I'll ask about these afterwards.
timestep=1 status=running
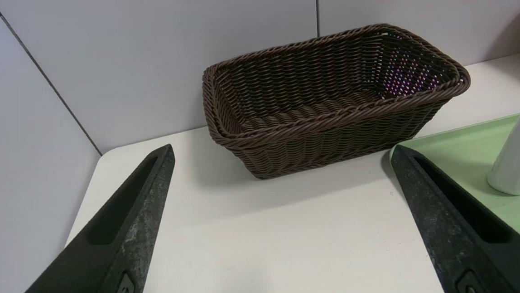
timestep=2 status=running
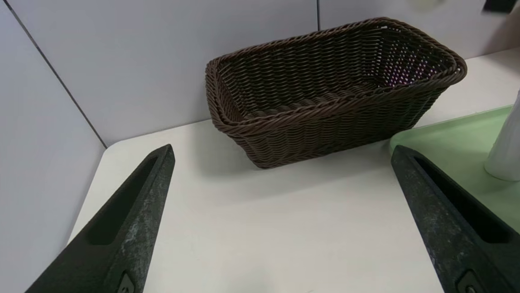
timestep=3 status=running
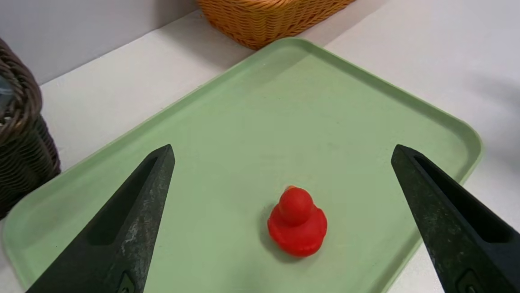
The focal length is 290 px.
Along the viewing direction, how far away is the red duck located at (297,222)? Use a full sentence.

The depth at the red duck located at (297,222) is 217 millimetres.

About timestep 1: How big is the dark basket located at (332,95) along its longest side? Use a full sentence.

The longest side of the dark basket located at (332,95) is approximately 294 millimetres.

